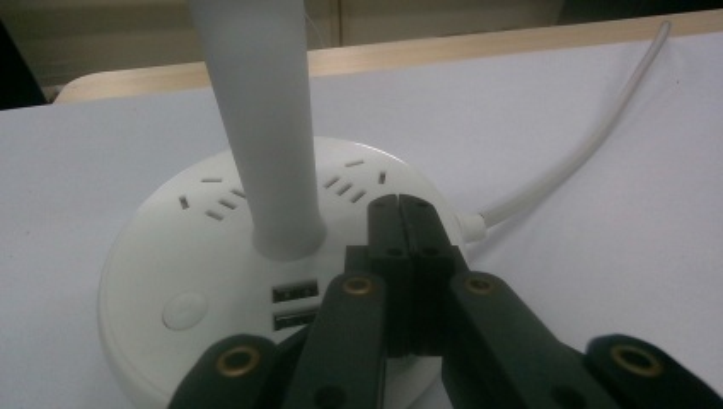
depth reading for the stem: 3 inches
